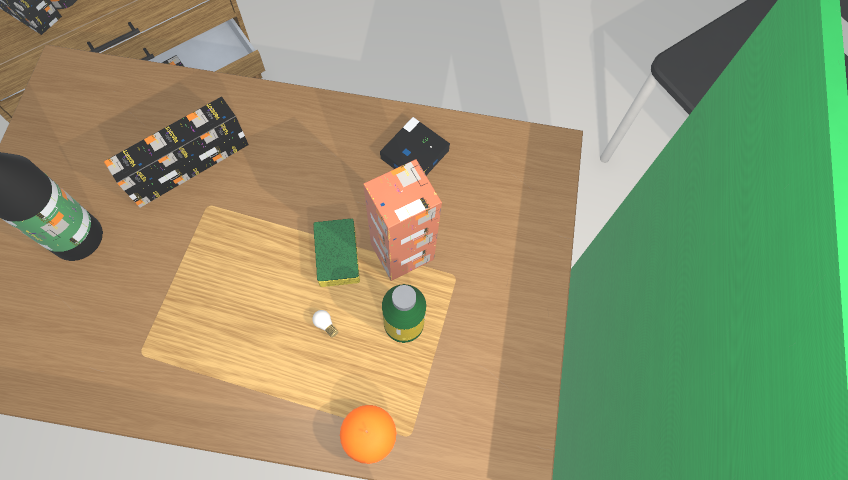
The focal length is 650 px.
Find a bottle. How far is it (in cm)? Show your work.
Location: (404, 313)
Edge pixels: (382, 313), (425, 313)
Span in pixels = 425 − 382 = 43 px
Physical span ≈ 5.5 cm
Depth = focal length × physical span ÷ span in pixels = 650 × 5.5 ÷ 43 = 83.1 cm
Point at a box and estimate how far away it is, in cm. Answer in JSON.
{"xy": [403, 218], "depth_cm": 76.2}
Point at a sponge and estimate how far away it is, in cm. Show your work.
Location: (336, 252)
Edge pixels: (333, 220), (339, 284)
Span in pixels = √((339 − 333)² + (284 − 220)²) = 64 px
Physical span ≈ 9.7 cm
Depth = focal length × physical span ÷ span in pixels = 650 × 9.7 ÷ 64 = 98.5 cm
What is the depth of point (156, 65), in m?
1.075
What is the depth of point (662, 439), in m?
0.882
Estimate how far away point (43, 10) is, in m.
1.418
